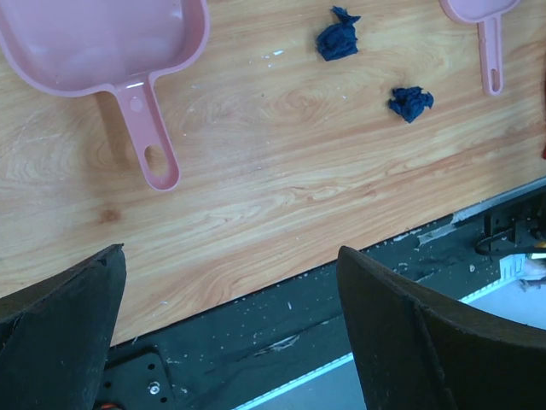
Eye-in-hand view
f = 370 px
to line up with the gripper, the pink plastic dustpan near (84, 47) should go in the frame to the right.
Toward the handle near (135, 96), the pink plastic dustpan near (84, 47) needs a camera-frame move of 4 cm to the right, 4 cm down and 1 cm back.
